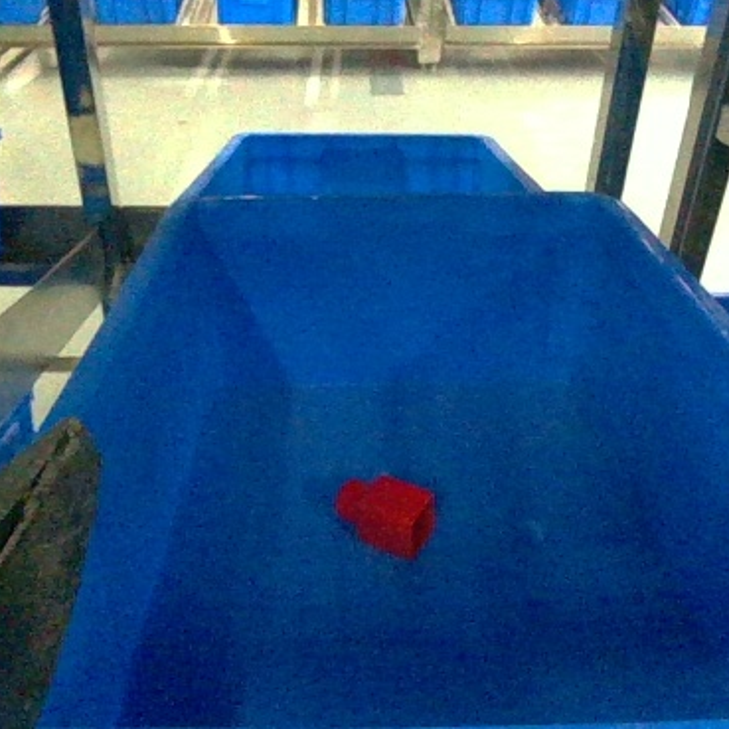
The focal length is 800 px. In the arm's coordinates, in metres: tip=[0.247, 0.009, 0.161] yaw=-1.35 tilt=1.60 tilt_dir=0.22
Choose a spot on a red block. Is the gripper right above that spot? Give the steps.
Red block: at (388, 512)
Where the gripper would land: below the image
Error right in the image ≈ 0.014 m
Error up in the image ≈ 0.289 m
Image right, in the arm's axes = (cos(yaw), sin(yaw)) = (cos(-1.35), sin(-1.35)) = (0.219, -0.976)
Image up, in the arm's axes = (-sin(yaw), cos(yaw)) = (0.976, 0.219)
Move = error right * image right + error up * image up = 0.014 * (0.219, -0.976) + 0.289 * (0.976, 0.219) = (0.285, 0.050) m
Target = tip + move = (0.247, 0.009) + (0.285, 0.050) = (0.532, 0.059) m
Length of the move = sqrt(0.285^2 + 0.050^2) = 0.289 m
Lined up (within 0.02 m)? 0.289 >= 0.02, so no
